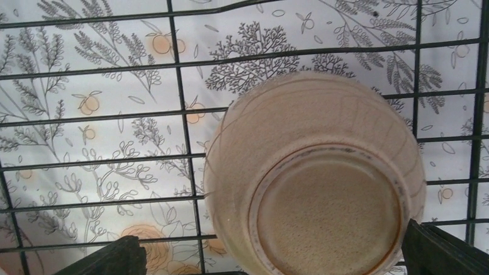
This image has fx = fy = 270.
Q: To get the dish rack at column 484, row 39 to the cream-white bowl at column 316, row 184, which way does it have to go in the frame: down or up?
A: Down.
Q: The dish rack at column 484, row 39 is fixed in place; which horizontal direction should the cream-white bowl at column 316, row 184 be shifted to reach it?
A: Right.
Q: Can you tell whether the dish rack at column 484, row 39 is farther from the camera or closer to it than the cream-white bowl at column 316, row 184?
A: Farther.
